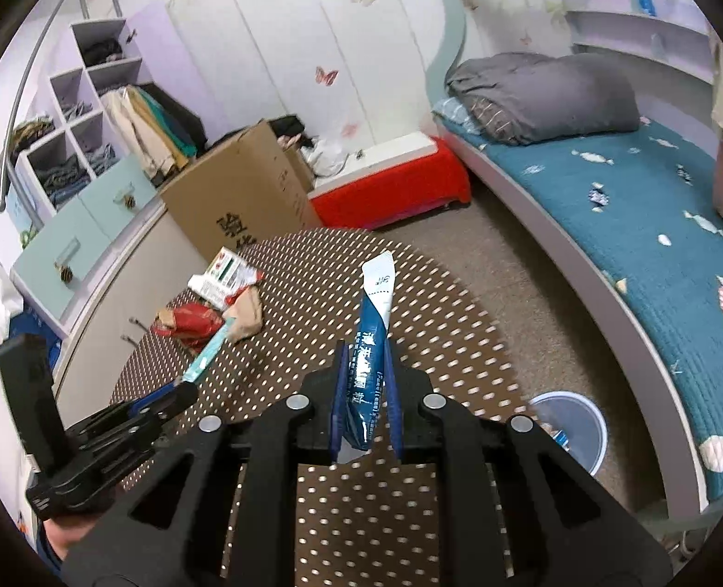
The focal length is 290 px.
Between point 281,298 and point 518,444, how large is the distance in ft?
0.95

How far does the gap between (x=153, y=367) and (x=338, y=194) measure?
1163mm

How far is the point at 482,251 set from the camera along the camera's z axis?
1.18 meters

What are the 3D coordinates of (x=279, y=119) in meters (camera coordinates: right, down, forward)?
(-0.425, -0.883, 1.216)

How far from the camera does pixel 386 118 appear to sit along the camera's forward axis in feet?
4.49

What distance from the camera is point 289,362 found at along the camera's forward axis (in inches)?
9.73

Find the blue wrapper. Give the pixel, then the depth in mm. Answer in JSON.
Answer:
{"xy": [371, 355], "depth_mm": 117}

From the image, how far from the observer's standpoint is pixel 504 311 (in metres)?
0.96

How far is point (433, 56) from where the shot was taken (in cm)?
109.6

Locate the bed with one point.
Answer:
[641,249]

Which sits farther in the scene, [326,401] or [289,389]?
[289,389]

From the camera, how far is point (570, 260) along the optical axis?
59.2 cm

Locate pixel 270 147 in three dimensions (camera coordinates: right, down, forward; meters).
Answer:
(-0.364, -0.574, 0.979)

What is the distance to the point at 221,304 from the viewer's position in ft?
1.10

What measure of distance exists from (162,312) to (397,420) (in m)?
0.29

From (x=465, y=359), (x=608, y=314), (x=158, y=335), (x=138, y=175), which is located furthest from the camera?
(x=138, y=175)

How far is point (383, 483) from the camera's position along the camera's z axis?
0.15 metres

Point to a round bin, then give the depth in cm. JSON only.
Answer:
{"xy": [574, 428], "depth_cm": 49.8}

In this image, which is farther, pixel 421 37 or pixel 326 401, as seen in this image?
pixel 421 37

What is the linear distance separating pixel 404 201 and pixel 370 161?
0.27 m
